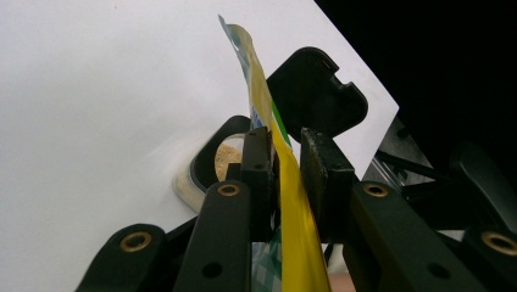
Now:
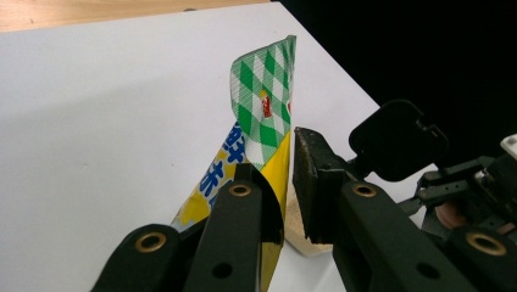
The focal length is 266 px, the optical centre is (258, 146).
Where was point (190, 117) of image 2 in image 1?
[68, 67]
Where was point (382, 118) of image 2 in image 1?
[291, 72]
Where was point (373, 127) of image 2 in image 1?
[282, 82]
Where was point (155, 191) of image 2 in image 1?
[14, 170]
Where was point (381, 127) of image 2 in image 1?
[290, 83]
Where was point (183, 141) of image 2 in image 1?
[57, 102]
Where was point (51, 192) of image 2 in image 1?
out of view
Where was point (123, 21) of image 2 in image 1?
out of view
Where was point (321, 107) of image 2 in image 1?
[262, 41]
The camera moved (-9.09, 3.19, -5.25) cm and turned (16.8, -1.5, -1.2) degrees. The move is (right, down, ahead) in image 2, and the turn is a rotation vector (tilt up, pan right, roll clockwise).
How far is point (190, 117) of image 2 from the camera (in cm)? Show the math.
In image 1: (68, 67)
Lens distortion: small
With the camera's turn undone = (68, 67) rotated by (-16.8, 1.5, 1.2) degrees = (87, 144)
Parallax in x = 87 - 190 = -103 px
Pixels from centre = 87 - 258 = -171 px
Depth = (focal length · move right - pixels from centre · move ahead) / parallax = (266 · (-9.09) - (-171) · (-5.25)) / (-103) = (-2417.94 - 897.75) / (-103) = -3315.69 / (-103) = 32.2 cm
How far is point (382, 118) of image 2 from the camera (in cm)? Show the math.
In image 1: (291, 72)
Lens distortion: small
With the camera's turn undone = (291, 72) rotated by (-16.8, 1.5, 1.2) degrees = (298, 152)
Parallax in x = 298 - 382 = -84 px
Pixels from centre = 298 - 258 = 40 px
Depth = (focal length · move right - pixels from centre · move ahead) / parallax = (266 · (-9.09) - 40 · (-5.25)) / (-84) = (-2417.94 - (-210)) / (-84) = -2207.94 / (-84) = 26.3 cm
